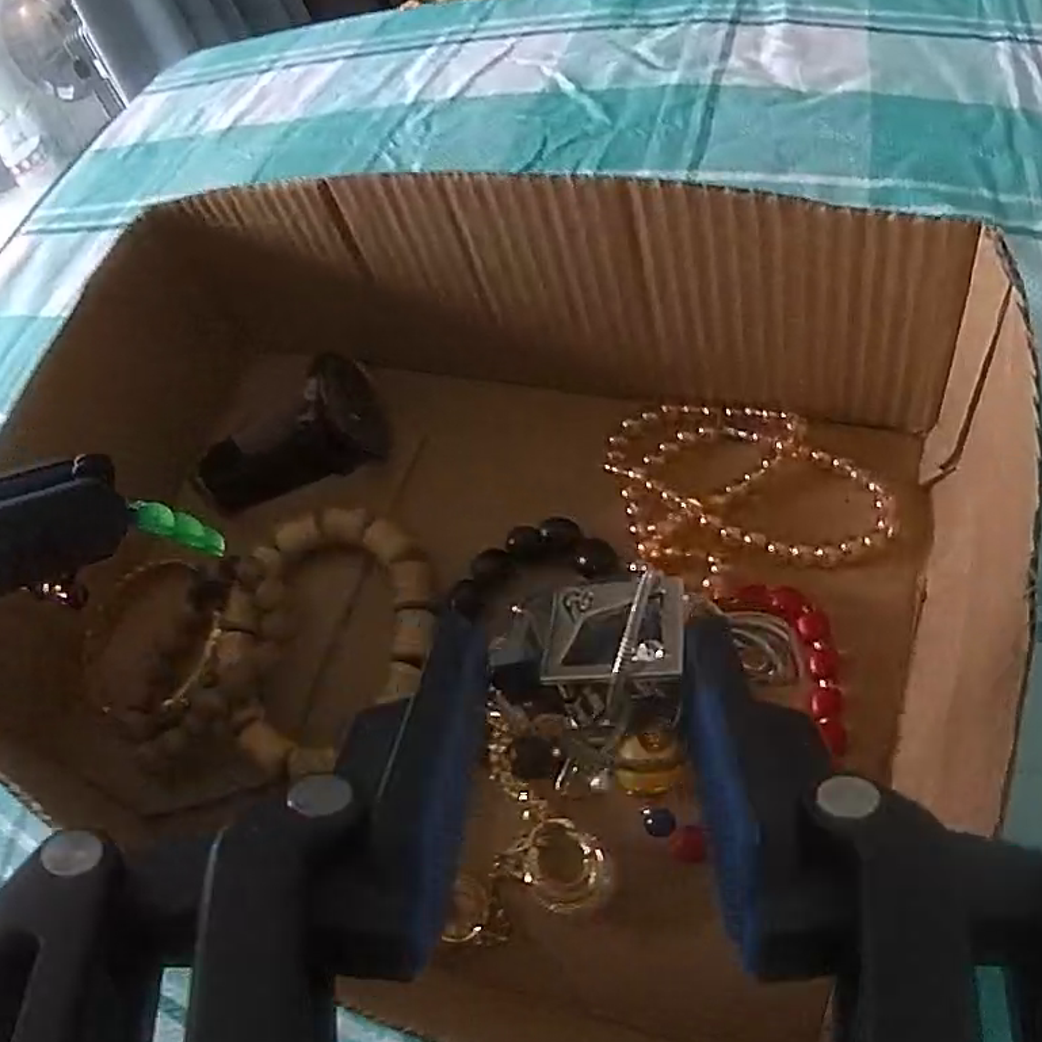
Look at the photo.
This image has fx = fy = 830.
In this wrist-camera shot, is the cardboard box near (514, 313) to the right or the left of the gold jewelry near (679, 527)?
left
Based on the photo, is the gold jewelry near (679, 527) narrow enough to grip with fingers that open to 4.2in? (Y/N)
Y
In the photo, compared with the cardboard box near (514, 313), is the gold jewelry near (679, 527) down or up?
down
